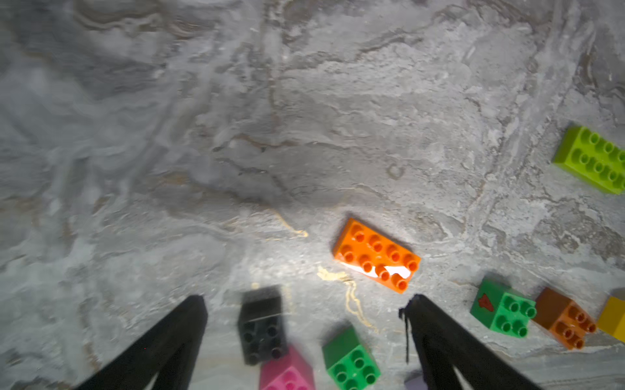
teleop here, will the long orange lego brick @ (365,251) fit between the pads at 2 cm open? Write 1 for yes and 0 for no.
0
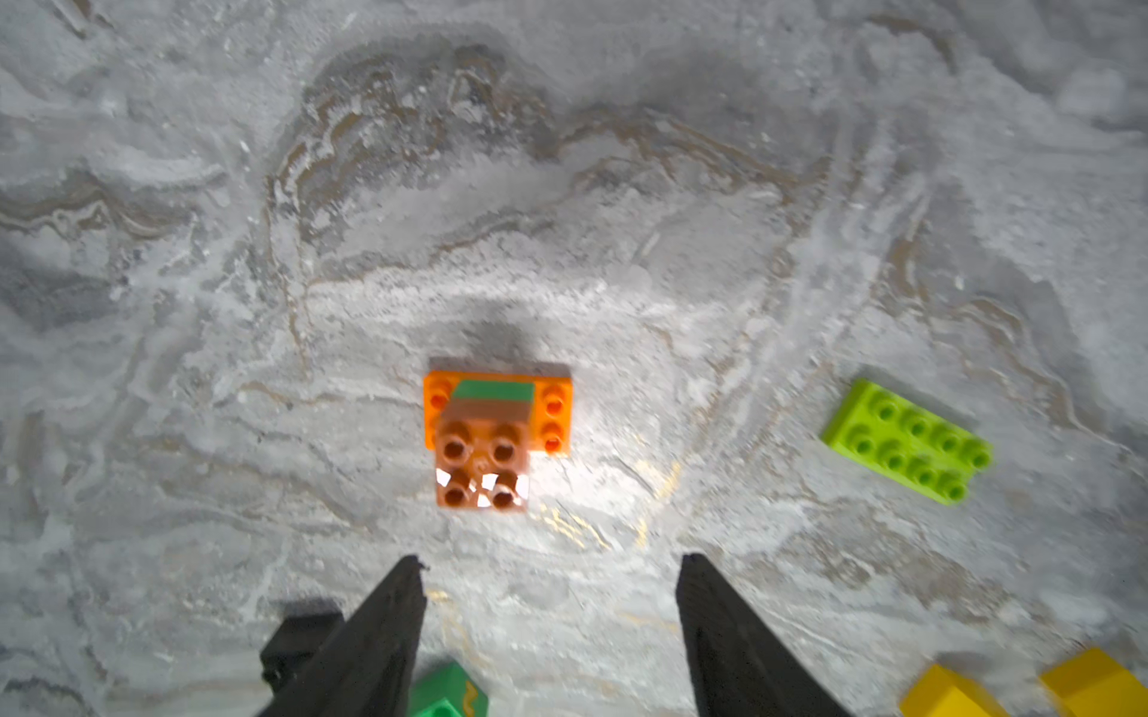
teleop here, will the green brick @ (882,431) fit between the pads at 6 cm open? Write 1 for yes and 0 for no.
1
